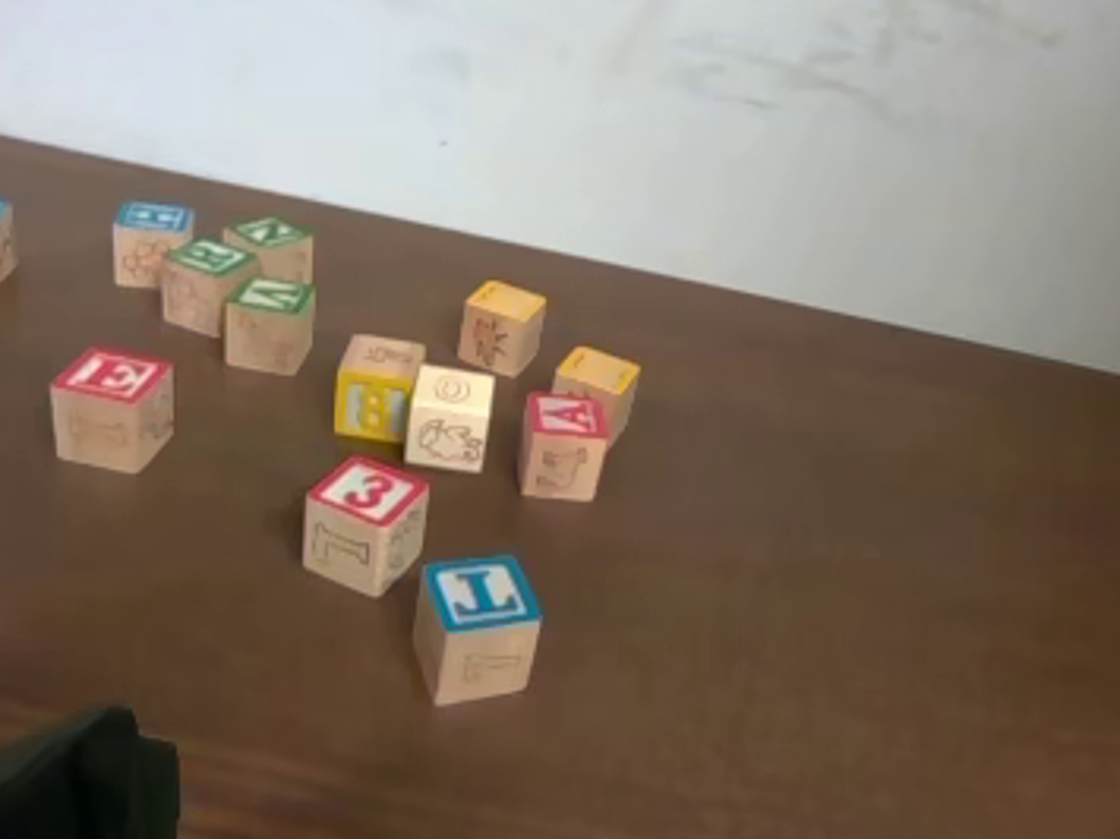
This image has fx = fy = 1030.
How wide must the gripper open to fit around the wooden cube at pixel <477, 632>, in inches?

About 1.6 inches across.

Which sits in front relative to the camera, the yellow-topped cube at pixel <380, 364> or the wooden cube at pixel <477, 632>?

The wooden cube, I think.

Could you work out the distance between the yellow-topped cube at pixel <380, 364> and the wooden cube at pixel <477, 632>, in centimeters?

It comes to 15.0 centimeters.

